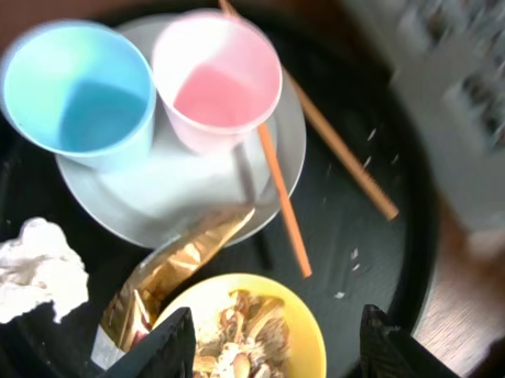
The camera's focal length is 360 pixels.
Does the left half of the photo contain less or more of the pale plate at (141, 198) than the right half?
=> more
Swiping the pink cup at (217, 67) toward the gripper: left or right, from the camera's view?
=> right
If the goal is to get the pale plate at (141, 198) nearer the photo's vertical midline, should I tap its left or right side?
=> left
